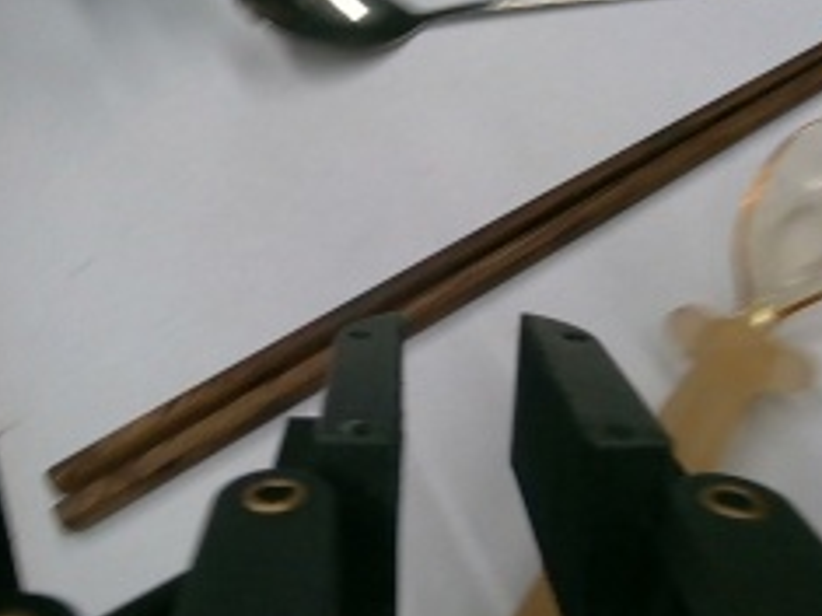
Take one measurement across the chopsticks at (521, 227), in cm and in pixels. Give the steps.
Physical size: about 1.3 cm
Endpoints: (512, 210), (540, 259)
Apparent size = sqrt((540 - 512)^2 + (259 - 210)^2) = 56 px
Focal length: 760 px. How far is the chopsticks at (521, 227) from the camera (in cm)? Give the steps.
Depth = focal length * physical size / apparent size = 760 * 1.3 / 56 = 17.6 cm
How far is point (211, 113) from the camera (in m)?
0.212
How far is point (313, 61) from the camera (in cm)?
21.5
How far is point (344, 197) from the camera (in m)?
0.187
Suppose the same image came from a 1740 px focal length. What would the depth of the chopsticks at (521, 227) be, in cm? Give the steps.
Depth = focal length * physical size / apparent size = 1740 * 1.3 / 56 = 40.4 cm
